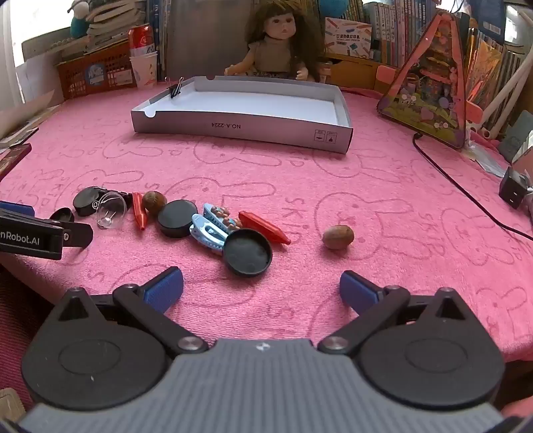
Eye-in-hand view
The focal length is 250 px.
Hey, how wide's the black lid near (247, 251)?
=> 3.3 centimetres
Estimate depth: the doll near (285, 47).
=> 45.2 centimetres
